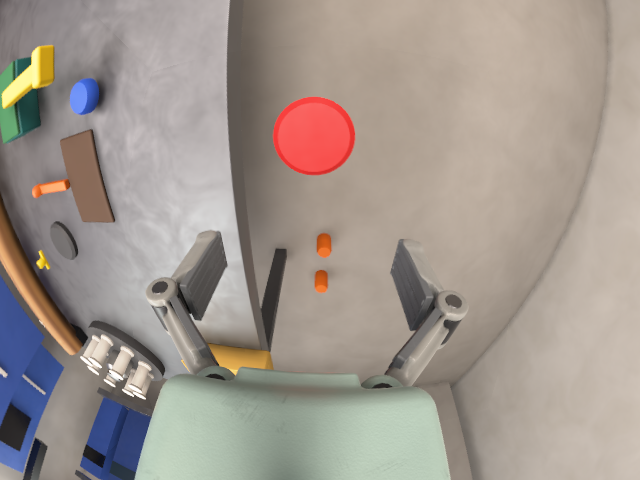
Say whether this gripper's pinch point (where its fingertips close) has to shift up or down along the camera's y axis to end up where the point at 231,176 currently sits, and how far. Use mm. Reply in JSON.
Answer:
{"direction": "up", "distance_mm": 85}

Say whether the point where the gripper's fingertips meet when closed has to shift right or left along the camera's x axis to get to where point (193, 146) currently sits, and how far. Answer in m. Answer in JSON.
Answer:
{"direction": "left", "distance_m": 0.148}

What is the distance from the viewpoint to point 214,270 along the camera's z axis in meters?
0.121

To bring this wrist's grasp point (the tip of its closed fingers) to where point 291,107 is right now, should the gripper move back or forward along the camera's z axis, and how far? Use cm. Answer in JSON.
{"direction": "forward", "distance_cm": 4.5}

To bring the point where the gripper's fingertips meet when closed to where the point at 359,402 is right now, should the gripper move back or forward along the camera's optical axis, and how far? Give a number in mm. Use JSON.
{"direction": "back", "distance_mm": 89}

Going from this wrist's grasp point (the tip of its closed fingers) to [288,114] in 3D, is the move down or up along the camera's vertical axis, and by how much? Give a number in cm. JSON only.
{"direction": "up", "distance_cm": 10.8}

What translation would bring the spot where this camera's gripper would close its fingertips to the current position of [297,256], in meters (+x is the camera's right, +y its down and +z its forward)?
(-0.108, 0.077, 1.122)

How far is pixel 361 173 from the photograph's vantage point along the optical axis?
1.013 meters

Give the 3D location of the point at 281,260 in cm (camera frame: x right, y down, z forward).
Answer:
(-18.0, 9.6, 115.0)

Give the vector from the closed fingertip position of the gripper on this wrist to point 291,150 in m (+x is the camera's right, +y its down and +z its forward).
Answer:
(-0.018, -0.082, 0.064)

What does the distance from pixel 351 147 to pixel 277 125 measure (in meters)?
0.065

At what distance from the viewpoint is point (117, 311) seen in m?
0.460

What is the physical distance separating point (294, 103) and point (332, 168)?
6.5 cm

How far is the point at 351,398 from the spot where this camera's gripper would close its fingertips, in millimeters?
94

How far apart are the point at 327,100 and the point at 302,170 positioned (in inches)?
2.54

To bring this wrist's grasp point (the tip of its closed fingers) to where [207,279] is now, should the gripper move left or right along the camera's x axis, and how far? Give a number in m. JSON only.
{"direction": "left", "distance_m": 0.049}

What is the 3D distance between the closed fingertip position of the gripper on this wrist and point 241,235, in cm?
23.3

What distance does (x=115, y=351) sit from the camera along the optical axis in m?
0.532

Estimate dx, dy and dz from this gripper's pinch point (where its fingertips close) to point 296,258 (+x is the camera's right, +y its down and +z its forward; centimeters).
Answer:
(-11.4, 8.8, 112.9)

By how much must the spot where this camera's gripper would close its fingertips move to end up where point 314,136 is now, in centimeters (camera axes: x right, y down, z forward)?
(0.2, -9.2, 5.7)
